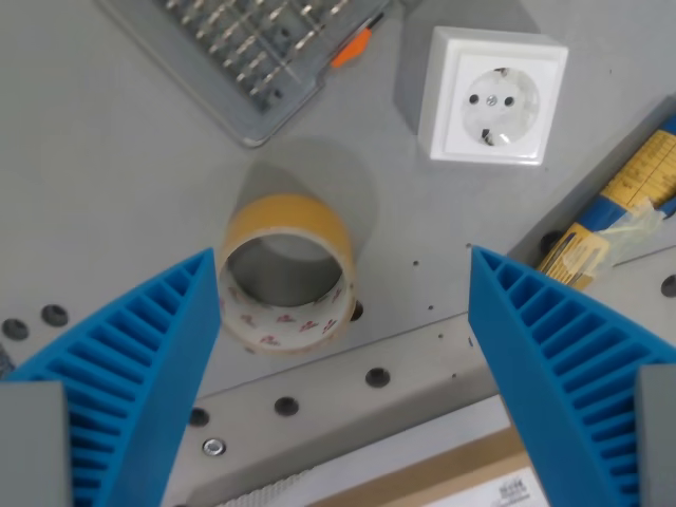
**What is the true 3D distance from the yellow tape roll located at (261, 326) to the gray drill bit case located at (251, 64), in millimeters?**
158 mm

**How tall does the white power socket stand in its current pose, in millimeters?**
51 mm

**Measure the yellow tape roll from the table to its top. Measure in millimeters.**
51 mm

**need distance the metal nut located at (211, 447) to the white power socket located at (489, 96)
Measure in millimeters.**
323 mm

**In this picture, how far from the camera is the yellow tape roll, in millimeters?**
404 mm

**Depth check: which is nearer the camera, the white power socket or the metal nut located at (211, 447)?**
the white power socket

